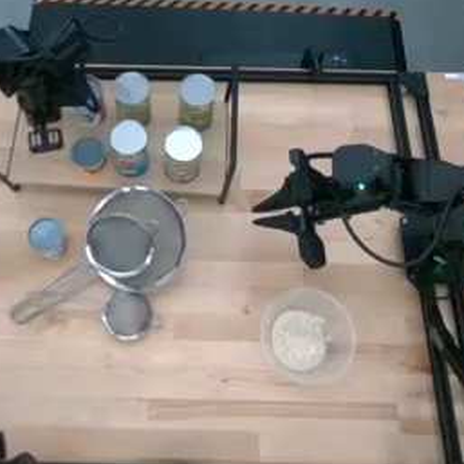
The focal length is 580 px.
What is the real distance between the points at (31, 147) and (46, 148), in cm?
2.4
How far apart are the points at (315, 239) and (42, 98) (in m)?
0.470
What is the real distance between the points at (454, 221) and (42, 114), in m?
0.688
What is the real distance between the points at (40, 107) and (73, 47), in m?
0.123
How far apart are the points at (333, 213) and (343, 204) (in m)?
0.023
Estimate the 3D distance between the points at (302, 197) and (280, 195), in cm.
9.3
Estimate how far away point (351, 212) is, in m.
0.842
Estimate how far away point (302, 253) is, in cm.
82.0
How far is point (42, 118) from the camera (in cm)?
96.5
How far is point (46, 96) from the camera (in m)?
0.914
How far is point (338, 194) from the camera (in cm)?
83.7
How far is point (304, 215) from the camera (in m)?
0.859
